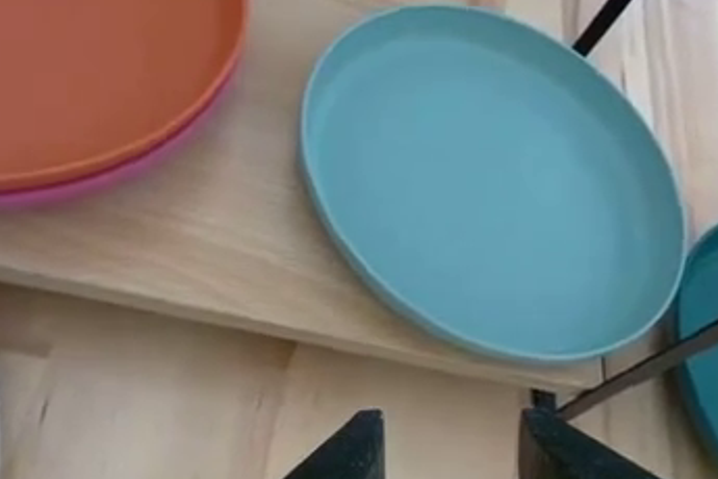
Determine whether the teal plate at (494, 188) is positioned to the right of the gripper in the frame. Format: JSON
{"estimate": true}

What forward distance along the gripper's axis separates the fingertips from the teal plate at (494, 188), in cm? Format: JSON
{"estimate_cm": 22.3}

